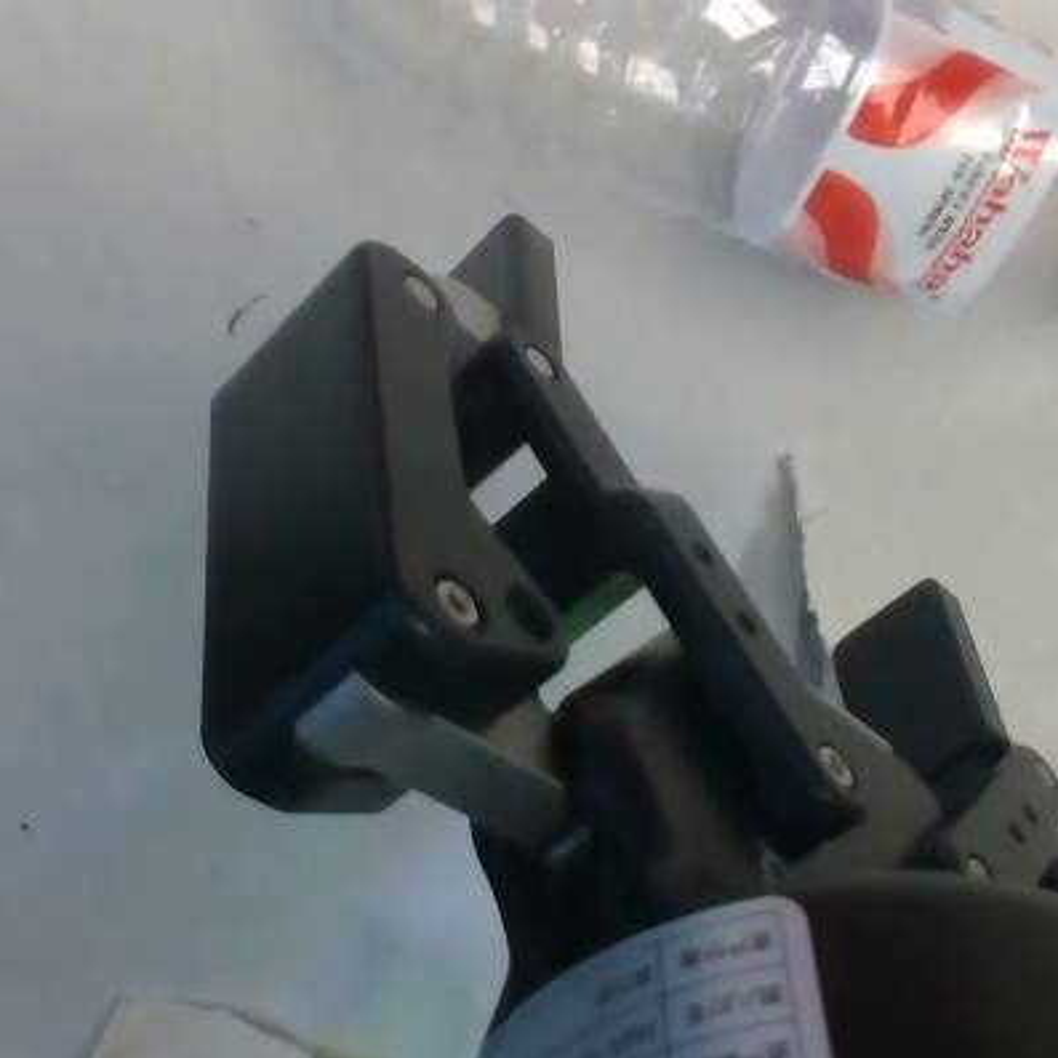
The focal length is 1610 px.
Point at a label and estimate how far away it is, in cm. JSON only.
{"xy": [955, 145], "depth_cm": 34.1}
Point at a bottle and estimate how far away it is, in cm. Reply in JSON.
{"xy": [896, 145], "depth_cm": 34.0}
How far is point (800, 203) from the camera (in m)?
0.349
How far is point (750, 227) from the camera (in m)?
0.374
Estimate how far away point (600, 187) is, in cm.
41.1
